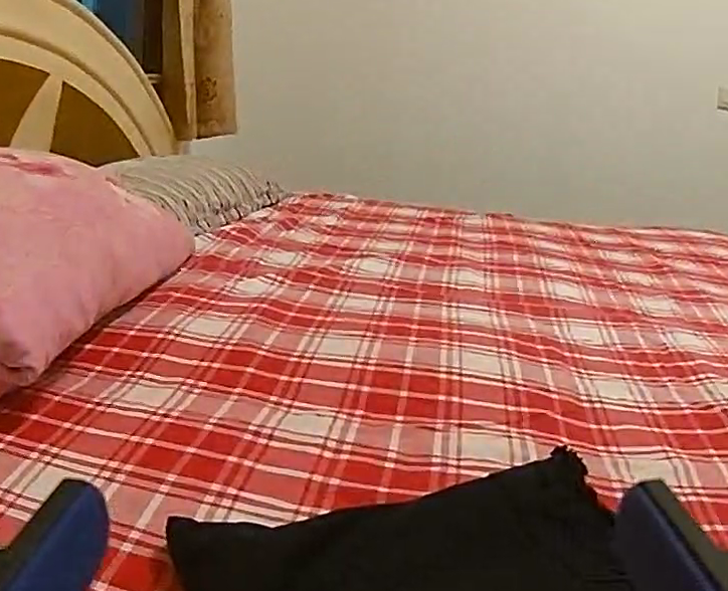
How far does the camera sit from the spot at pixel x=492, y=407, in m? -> I'd say 0.558 meters.
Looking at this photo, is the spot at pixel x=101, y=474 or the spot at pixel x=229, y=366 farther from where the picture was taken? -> Looks like the spot at pixel x=229, y=366.
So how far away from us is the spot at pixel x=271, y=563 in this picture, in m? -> Roughly 0.339 meters.
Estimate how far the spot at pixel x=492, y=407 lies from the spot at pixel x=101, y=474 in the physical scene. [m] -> Just about 0.347 meters.
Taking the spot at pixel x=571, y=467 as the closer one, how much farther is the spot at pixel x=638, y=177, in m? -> It's 1.648 meters farther away.
